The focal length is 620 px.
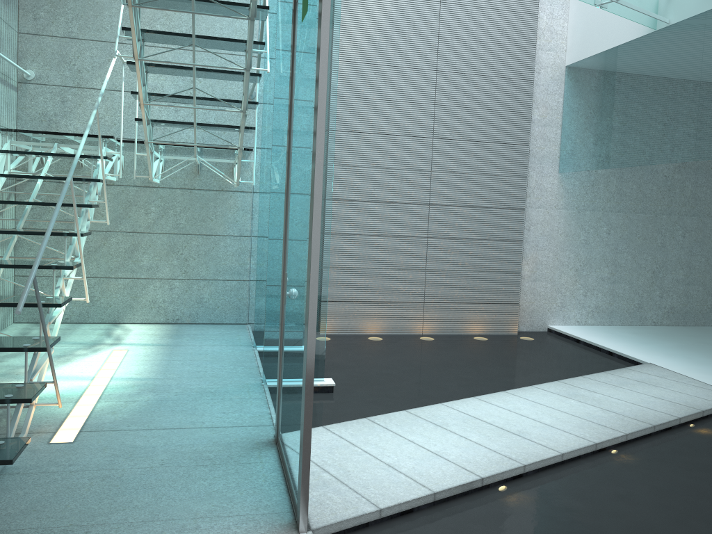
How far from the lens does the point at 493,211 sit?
5.95 meters

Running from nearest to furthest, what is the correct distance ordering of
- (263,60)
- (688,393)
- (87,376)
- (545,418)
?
(545,418), (87,376), (688,393), (263,60)

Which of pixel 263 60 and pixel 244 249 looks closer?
pixel 263 60

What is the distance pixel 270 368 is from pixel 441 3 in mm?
3929

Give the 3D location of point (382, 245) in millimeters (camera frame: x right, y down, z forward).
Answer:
(243, -5, 5733)

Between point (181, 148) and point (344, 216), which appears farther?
point (344, 216)

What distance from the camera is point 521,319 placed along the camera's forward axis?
6304mm

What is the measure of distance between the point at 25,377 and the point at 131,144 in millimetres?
2310

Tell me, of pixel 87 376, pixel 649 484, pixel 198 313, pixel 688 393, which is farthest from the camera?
pixel 198 313

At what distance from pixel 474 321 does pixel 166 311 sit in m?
2.89

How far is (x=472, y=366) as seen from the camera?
4.75 meters

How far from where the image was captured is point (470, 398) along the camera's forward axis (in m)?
3.70

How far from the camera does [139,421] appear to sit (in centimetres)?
306

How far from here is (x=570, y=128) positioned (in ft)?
20.0

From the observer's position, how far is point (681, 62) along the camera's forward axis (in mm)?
4660

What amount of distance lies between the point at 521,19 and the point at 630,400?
3.73 meters

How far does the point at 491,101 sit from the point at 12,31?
417 centimetres

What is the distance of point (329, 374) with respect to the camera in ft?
14.2

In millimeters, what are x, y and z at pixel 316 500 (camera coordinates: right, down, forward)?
(-148, 960, 2323)

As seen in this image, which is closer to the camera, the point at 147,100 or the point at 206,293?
the point at 147,100

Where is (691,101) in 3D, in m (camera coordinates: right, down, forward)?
(2.48, -1.07, 4.55)

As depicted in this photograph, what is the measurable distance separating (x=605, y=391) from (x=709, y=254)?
3655 mm

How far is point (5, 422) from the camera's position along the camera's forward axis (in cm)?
296
